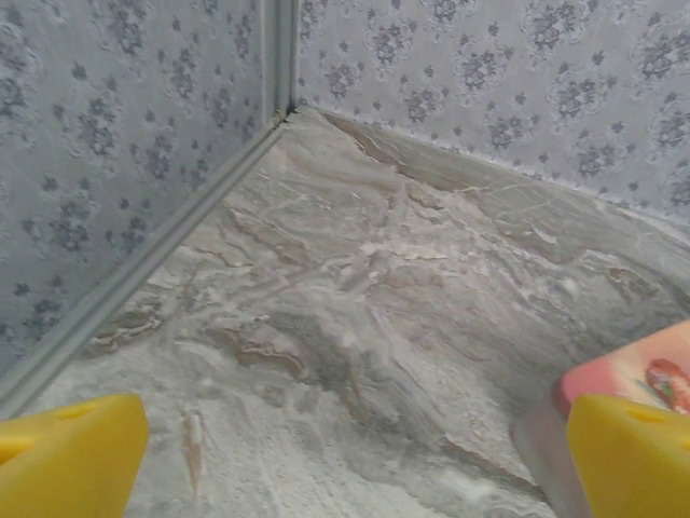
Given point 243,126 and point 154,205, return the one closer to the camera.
point 154,205

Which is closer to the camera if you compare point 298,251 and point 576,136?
point 298,251

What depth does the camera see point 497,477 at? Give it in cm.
29.4 centimetres

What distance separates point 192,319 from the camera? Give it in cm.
34.7 centimetres

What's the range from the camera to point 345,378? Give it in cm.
33.0 centimetres

